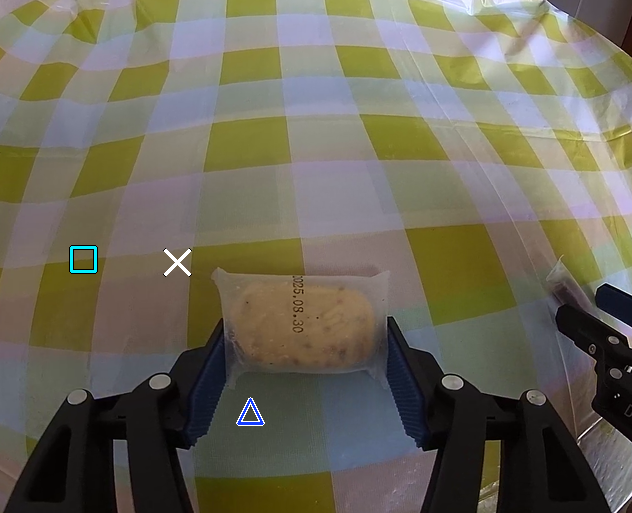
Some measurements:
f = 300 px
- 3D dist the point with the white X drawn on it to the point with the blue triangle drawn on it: 0.082 m
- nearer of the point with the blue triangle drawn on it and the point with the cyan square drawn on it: the point with the blue triangle drawn on it
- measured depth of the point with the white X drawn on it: 0.141 m
